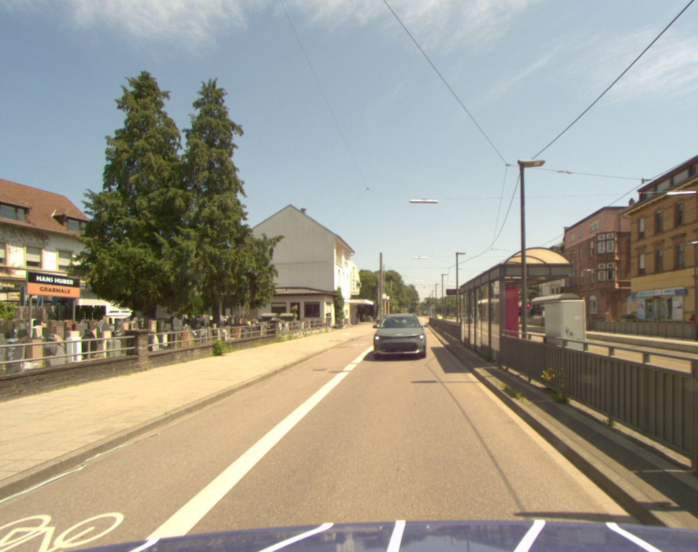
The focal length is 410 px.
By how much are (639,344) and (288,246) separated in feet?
123

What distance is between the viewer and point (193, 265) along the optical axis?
2314 cm

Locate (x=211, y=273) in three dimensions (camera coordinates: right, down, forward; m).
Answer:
(-7.34, 0.00, 23.92)

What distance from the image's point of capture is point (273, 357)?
1561cm

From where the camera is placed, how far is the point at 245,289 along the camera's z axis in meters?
26.0

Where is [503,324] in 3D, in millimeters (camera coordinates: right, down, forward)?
(3856, 1206, 9708)

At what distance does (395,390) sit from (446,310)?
73.3 feet

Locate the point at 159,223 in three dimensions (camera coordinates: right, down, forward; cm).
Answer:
(-1092, -295, 2642)

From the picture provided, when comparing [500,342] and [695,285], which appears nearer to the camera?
[500,342]

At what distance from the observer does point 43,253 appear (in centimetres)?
3553

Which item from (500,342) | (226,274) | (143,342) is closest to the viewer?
(500,342)

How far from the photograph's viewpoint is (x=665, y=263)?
3487cm

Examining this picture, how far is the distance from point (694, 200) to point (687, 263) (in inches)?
202

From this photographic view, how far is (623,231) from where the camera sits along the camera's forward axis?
152 feet

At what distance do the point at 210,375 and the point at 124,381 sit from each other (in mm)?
1889

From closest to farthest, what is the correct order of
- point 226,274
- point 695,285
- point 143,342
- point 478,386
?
1. point 478,386
2. point 143,342
3. point 226,274
4. point 695,285

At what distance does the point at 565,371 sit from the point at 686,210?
37665mm

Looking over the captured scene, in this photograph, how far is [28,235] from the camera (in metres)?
34.7

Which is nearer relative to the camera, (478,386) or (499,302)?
(478,386)

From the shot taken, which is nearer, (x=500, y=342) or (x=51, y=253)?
(x=500, y=342)

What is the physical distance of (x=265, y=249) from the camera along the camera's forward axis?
26122mm

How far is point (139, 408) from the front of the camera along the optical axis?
24.6ft

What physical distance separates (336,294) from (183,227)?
20992 millimetres
